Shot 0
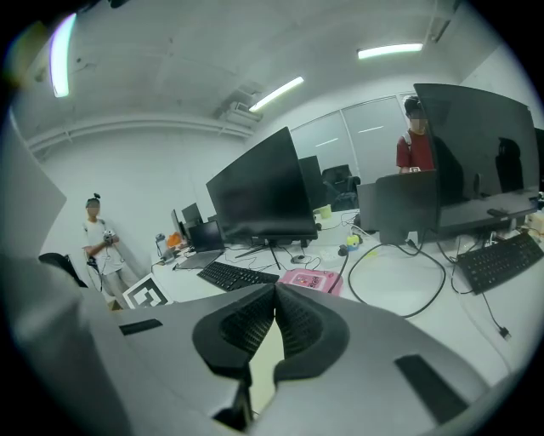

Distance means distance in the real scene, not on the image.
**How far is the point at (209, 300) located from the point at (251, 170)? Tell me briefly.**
I get 486 mm.

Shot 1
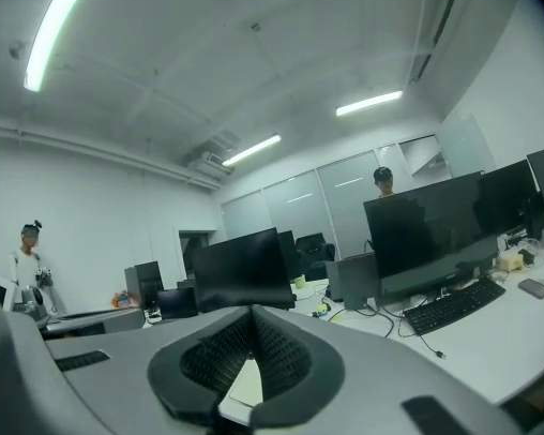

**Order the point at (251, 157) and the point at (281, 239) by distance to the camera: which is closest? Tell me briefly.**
The point at (281, 239) is closest.

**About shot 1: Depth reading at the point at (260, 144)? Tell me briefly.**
2934 mm.

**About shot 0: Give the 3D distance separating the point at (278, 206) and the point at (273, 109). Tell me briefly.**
Best guess: 3791 mm.

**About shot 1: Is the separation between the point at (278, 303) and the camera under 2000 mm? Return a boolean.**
True

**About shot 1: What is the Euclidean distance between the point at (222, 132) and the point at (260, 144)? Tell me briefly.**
Best guess: 1058 mm.

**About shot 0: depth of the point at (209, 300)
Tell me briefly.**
Its depth is about 71 mm.

